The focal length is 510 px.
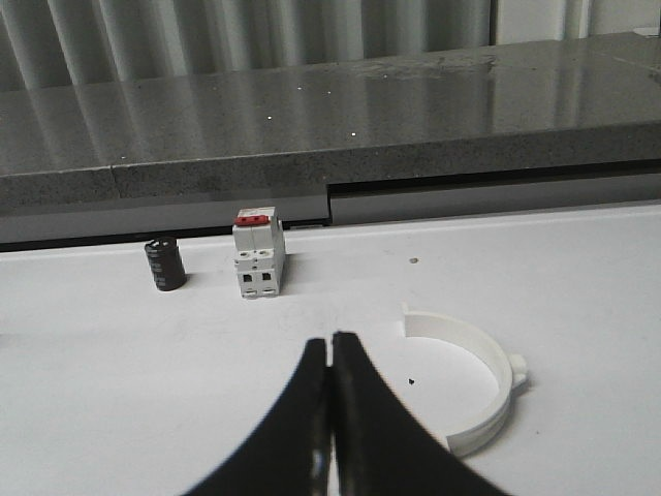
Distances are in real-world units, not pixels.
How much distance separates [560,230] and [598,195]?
0.270ft

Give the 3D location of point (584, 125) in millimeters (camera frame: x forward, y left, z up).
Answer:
(522, -261, 112)

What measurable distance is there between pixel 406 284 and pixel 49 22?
3.108 ft

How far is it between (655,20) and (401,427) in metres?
1.20

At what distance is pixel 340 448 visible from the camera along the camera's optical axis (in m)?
0.09

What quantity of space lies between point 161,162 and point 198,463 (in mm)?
332

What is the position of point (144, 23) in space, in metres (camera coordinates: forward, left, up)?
(1.001, 0.357, 0.415)

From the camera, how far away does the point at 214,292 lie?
19.26 inches

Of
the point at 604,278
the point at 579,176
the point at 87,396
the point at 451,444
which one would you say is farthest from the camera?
the point at 579,176

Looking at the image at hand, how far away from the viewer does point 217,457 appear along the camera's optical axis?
0.32 meters

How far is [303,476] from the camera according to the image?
0.210ft

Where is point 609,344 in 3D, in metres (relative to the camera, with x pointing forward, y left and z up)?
(0.374, -0.206, -0.079)

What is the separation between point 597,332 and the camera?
1.271ft

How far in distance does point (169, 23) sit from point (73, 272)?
619mm

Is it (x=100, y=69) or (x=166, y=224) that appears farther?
(x=100, y=69)

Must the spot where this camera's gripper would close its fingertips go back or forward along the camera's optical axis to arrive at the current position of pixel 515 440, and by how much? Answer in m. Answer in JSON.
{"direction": "forward", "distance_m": 0.192}

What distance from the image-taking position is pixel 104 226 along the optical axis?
1.966 ft

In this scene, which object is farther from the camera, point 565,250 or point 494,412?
point 565,250

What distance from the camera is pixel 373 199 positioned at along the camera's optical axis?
0.58m

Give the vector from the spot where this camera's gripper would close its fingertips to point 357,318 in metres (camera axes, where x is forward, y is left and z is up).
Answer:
(0.315, -0.023, -0.038)

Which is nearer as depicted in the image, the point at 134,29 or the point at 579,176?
the point at 579,176

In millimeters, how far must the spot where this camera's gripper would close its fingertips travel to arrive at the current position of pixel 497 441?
235

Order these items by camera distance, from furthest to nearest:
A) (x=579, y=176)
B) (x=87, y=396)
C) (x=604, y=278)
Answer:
(x=579, y=176) → (x=604, y=278) → (x=87, y=396)

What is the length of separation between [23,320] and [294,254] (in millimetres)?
264

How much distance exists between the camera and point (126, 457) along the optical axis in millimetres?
327

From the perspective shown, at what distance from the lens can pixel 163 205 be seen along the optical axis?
580 millimetres

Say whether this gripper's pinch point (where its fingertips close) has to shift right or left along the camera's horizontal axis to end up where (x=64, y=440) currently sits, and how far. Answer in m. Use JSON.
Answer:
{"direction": "left", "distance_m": 0.179}
